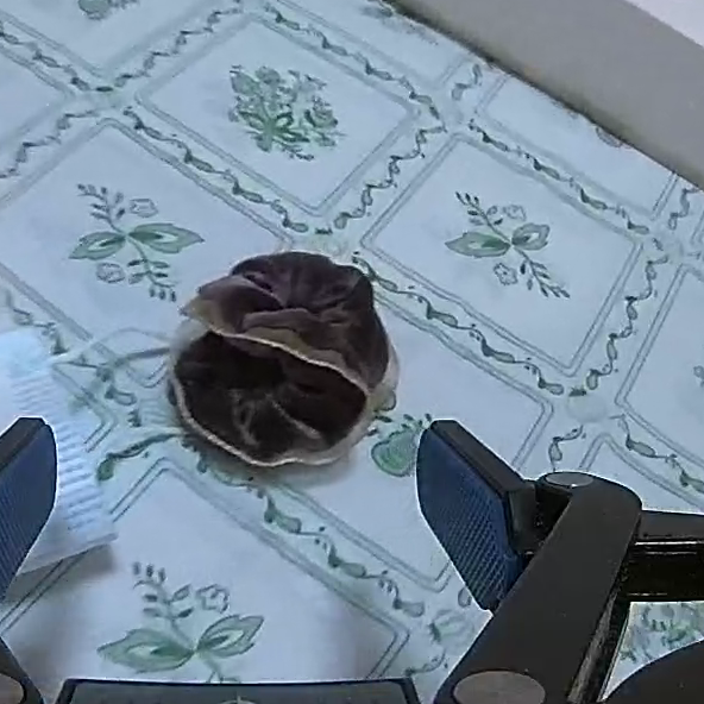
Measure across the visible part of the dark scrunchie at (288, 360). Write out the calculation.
Actual size ~ 6.0 cm
Edges: (270, 467), (297, 251)
Apparent size = sqrt((297 - 270)**2 + (467 - 251)**2) = 218 px
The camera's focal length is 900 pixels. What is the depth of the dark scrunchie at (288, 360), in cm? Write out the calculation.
Depth = focal length * actual size / apparent size = 900 * 6.0 / 218 = 24.8 cm
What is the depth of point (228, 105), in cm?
33.2
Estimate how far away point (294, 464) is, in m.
0.24
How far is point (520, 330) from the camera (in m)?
0.28
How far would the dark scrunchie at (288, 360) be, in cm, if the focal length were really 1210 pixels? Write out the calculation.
Depth = focal length * actual size / apparent size = 1210 * 6.0 / 218 = 33.3 cm
